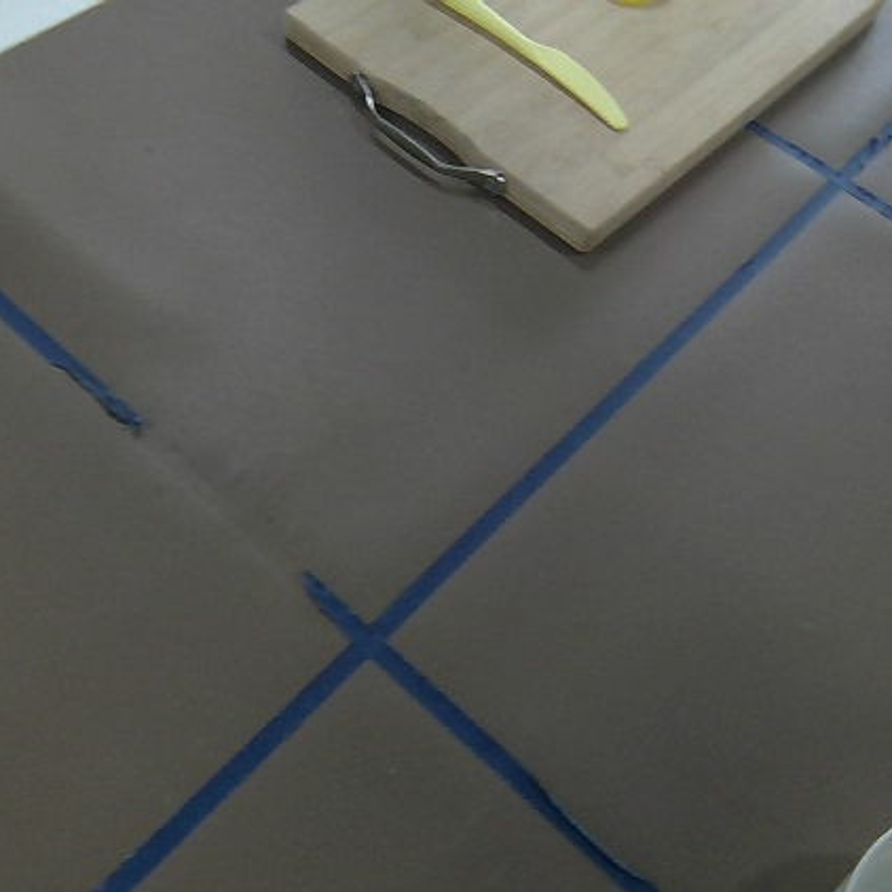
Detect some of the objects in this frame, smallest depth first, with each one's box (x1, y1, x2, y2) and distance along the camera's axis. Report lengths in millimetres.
- yellow plastic knife: [440, 0, 630, 131], 572 mm
- wooden cutting board: [285, 0, 884, 249], 583 mm

